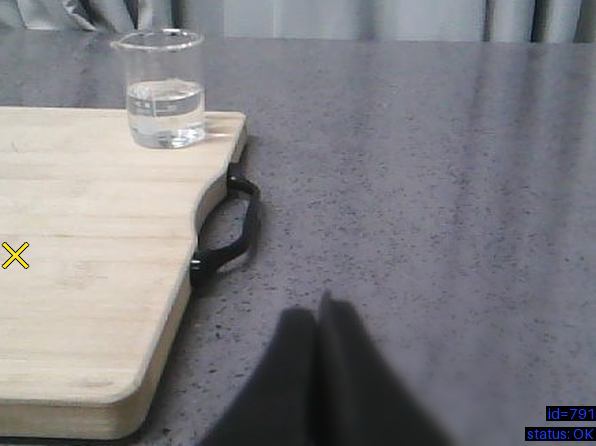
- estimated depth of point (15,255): 27.9 cm
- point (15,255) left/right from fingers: Left: 12.4 cm
